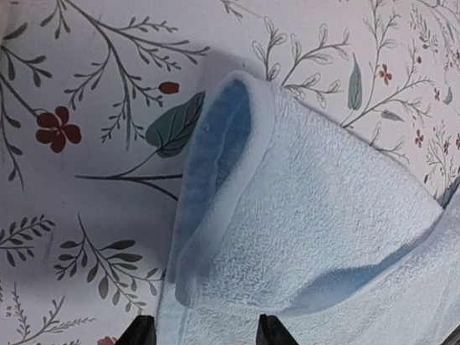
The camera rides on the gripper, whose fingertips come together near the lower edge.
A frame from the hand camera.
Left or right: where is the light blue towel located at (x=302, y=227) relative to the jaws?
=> Right
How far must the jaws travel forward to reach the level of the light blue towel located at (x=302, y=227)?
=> Around 4.8 centimeters
